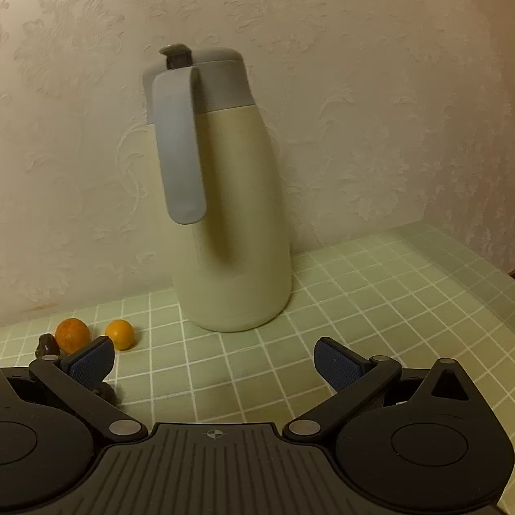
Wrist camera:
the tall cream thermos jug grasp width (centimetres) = 11.5
